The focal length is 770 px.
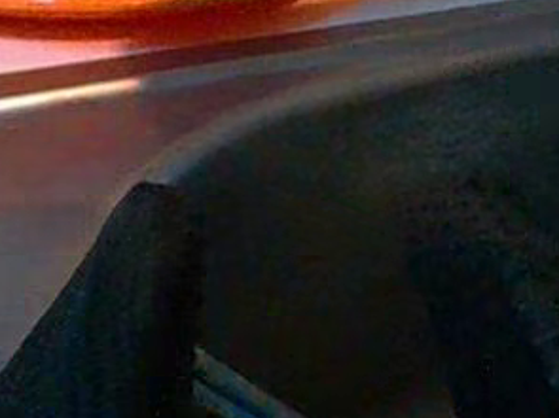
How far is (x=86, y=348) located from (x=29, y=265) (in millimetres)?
77

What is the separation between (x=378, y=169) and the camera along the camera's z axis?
238mm

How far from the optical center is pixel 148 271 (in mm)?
85

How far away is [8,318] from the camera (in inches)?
5.15

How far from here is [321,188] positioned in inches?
8.85

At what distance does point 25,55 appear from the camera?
230mm

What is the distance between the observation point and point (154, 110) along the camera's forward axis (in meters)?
0.202

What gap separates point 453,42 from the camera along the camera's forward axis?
0.828 ft

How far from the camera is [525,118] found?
26.3 centimetres

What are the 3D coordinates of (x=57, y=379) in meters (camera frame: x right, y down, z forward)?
(-0.020, 0.015, 0.069)

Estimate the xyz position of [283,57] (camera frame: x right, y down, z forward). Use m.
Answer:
(0.001, -0.047, 0.233)

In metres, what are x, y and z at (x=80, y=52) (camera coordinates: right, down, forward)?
(-0.063, -0.049, 0.233)

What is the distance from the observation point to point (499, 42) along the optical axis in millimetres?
255

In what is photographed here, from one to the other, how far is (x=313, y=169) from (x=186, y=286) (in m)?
0.134

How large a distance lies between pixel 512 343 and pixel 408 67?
175 mm

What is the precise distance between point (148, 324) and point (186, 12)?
198 mm

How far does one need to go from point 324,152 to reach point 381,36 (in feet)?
0.172

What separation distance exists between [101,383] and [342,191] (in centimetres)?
16.7
